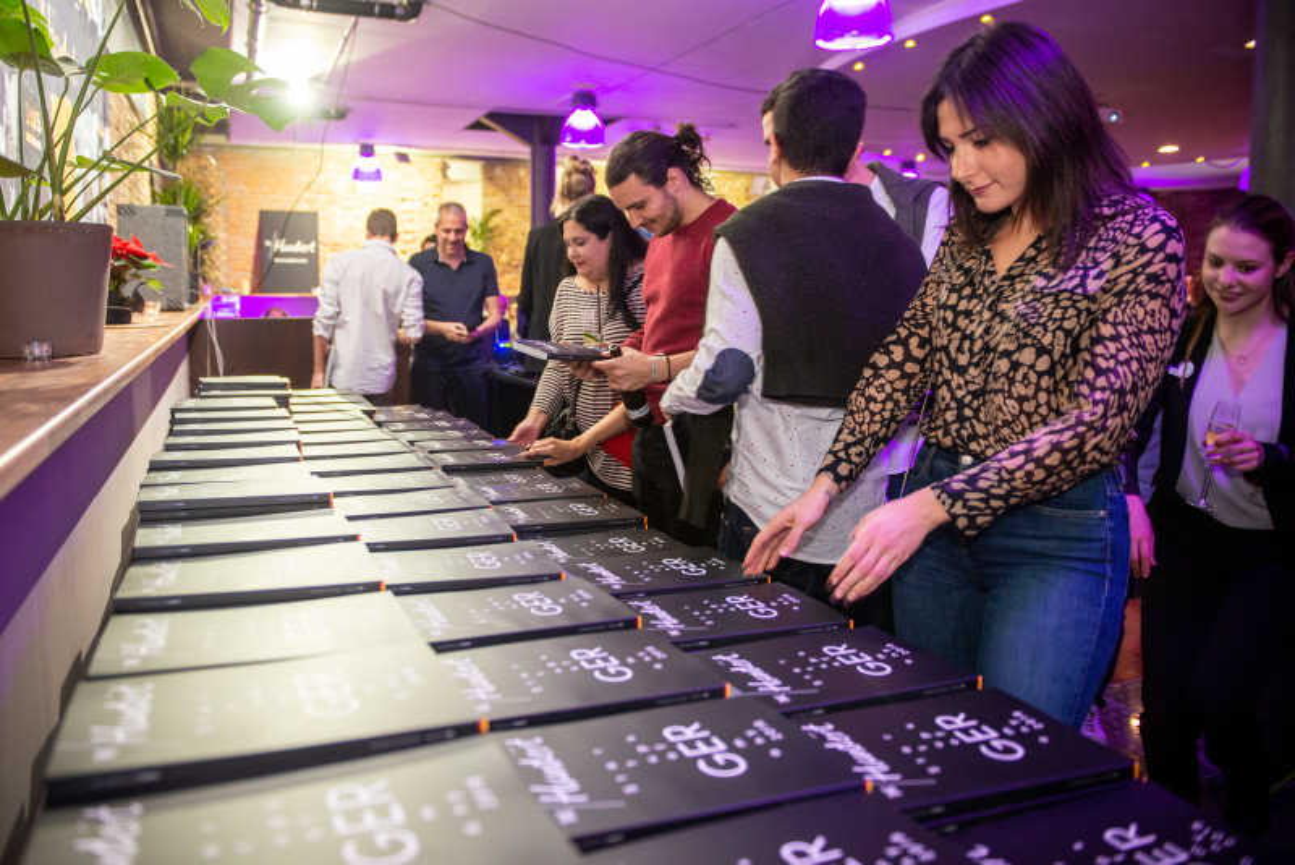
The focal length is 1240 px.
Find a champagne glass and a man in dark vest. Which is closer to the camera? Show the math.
Champagne glass: pixel (1211, 434), depth ≈ 247.0 cm
Man in dark vest: pixel (798, 318), depth ≈ 208.0 cm
Compare the depths: 208.0 < 247.0
Closer to the camera: man in dark vest
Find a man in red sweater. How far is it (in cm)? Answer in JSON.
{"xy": [669, 328], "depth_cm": 253.3}
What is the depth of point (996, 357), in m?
1.759
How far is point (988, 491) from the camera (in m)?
1.655
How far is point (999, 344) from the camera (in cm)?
175.5
